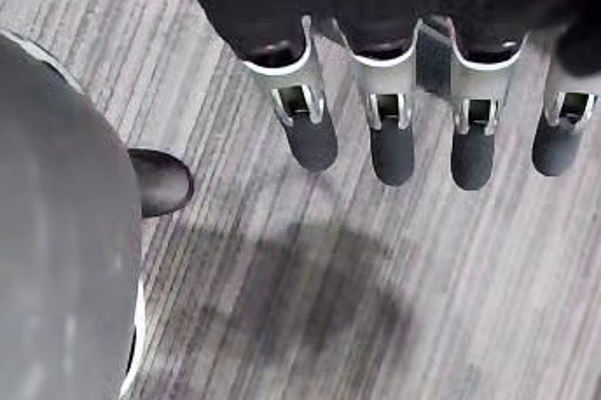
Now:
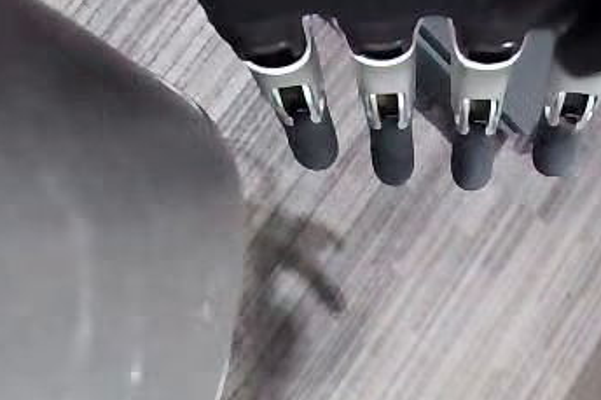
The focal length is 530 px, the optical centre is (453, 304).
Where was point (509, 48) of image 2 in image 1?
on the gripper
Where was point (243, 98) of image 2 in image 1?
[206, 107]
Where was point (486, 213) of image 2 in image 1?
hidden
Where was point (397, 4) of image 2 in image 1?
on the gripper
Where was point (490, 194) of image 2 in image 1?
hidden
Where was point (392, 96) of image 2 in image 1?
on the gripper
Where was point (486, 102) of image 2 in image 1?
on the gripper
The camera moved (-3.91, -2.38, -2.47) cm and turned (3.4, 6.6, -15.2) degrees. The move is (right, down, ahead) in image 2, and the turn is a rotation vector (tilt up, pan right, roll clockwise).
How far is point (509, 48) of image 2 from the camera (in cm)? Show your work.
Match in image 1: it moves with the camera, so can't triangulate
Depth by eye: about 12.3 cm
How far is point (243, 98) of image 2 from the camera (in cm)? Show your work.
Match in image 1: (206, 107)
Lens distortion: small
Corrected for the turn = (206, 107) rotated by (-3.4, -6.6, 15.2) degrees = (195, 65)
Shift in x = 195 - 243 = -48 px
Pixels from centre = 195 - 453 = -258 px
Depth = (focal length * move right - pixels from centre * move ahead) / shift = (530 * (-3.91) - (-258) * (-2.47)) / (-48) = (-2072.3 - 637.26) / (-48) = -2709.56 / (-48) = 56.4 cm
